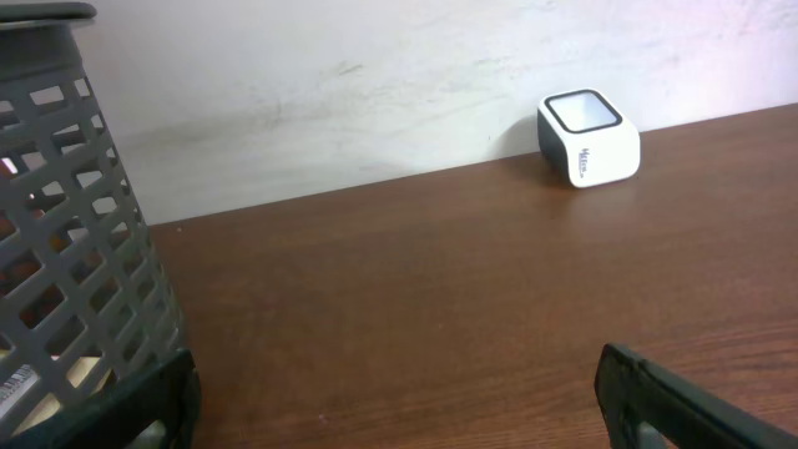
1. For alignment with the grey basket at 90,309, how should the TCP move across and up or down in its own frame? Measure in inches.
It's 8.0 in left and 3.7 in down.
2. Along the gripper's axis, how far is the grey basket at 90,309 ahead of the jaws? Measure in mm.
About 141 mm.
